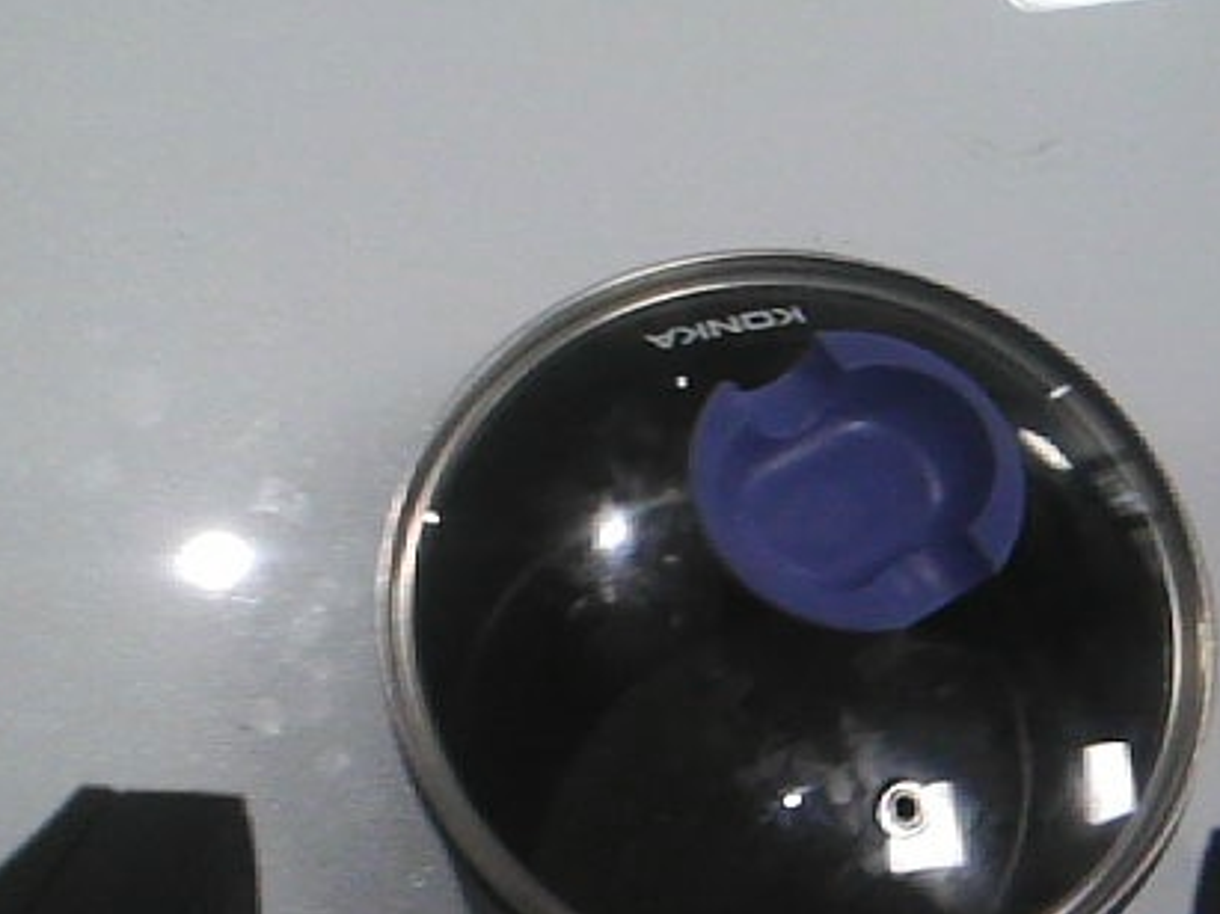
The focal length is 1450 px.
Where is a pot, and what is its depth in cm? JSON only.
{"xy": [799, 612], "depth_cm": 25.0}
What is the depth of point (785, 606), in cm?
24.9
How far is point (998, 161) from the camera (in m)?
0.49
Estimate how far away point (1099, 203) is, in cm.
48.6
